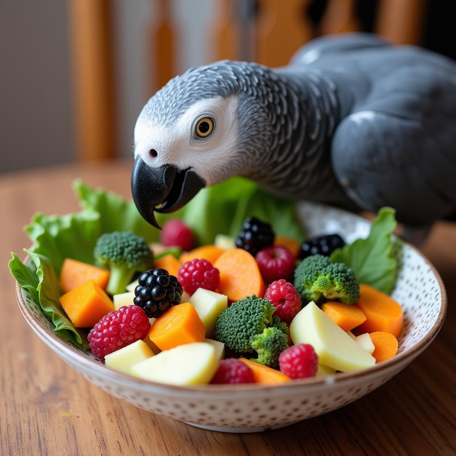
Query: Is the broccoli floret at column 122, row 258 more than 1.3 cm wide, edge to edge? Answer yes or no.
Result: yes
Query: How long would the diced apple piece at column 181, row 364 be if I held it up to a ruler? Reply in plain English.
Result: The span of the diced apple piece at column 181, row 364 along its longest direction is 3.6 cm.
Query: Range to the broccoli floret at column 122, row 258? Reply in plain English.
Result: The broccoli floret at column 122, row 258 lies at roughly 39.8 cm from the camera.
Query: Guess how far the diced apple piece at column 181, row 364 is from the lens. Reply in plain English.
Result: The depth of the diced apple piece at column 181, row 364 is 31.5 cm.
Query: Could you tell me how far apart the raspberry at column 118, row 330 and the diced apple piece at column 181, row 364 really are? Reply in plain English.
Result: As the crow flies, the raspberry at column 118, row 330 to the diced apple piece at column 181, row 364 is 4.3 cm.
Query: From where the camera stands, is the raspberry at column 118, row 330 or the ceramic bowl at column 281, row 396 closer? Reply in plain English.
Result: Looking at the raspberry at column 118, row 330 and the ceramic bowl at column 281, row 396, what sits nearer the lens is the ceramic bowl.
